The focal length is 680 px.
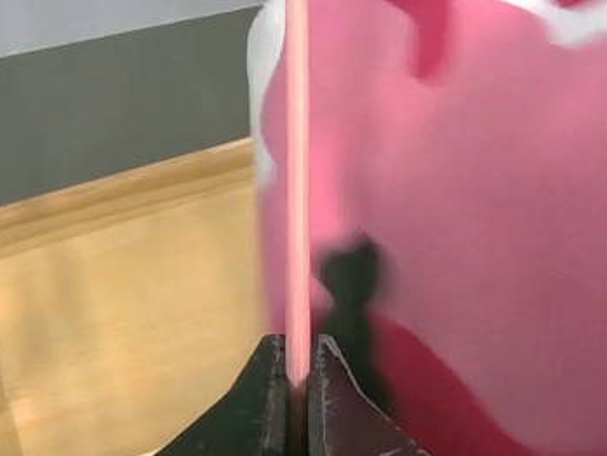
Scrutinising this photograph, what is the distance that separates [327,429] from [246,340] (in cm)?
45.0

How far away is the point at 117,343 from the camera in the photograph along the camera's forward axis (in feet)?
1.72

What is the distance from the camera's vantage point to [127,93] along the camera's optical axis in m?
0.66

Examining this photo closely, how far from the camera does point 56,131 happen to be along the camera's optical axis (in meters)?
0.63

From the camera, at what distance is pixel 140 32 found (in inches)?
27.56

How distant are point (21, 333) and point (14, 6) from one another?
309 mm

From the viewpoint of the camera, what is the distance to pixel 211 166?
1.939ft

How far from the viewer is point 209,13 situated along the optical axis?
720 millimetres

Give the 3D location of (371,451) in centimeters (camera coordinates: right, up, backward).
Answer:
(0.8, -2.8, -8.2)

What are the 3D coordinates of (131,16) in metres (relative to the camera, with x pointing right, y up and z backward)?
(-0.172, 0.211, -0.688)

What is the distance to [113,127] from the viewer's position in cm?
63.4

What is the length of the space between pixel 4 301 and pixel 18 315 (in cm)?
1.7

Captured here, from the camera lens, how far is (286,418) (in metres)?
0.10

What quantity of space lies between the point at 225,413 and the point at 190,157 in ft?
1.62

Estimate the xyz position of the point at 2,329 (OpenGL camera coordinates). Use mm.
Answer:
(-234, -79, -519)

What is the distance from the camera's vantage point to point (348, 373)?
0.12 meters

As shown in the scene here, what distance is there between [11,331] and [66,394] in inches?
2.75

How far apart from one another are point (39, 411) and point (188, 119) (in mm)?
298
